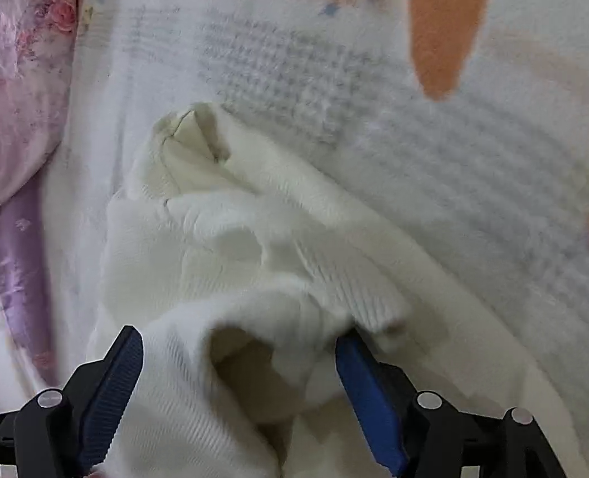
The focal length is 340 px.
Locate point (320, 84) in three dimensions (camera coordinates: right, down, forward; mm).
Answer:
(16, -80, 166)

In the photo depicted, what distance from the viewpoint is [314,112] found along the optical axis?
0.565 feet

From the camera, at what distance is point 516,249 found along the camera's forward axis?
124 mm

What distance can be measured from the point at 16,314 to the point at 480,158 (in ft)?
3.840

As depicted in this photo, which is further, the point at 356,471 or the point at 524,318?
the point at 356,471

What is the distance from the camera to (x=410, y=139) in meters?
0.145

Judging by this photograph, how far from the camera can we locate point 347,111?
160mm

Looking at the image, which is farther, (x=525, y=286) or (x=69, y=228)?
(x=69, y=228)

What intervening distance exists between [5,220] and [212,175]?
0.758 m

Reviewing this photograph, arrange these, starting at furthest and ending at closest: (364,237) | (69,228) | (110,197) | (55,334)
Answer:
(55,334), (69,228), (110,197), (364,237)

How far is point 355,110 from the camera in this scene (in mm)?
158

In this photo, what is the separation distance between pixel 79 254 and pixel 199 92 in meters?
0.398

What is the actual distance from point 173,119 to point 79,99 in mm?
311

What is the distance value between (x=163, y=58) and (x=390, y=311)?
26.0 centimetres

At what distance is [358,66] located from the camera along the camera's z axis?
0.494ft

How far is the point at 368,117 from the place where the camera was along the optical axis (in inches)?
6.10

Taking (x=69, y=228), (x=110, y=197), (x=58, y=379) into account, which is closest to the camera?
(x=110, y=197)

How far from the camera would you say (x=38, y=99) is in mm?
396

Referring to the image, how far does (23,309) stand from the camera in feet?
2.358

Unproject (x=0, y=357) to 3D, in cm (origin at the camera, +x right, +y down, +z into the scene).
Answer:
(-210.8, 88.5, 169.9)

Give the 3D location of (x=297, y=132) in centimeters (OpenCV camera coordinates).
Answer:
(0.3, -5.8, 18.1)

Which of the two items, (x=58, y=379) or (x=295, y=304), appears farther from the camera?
(x=58, y=379)

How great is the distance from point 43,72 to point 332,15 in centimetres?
46.7
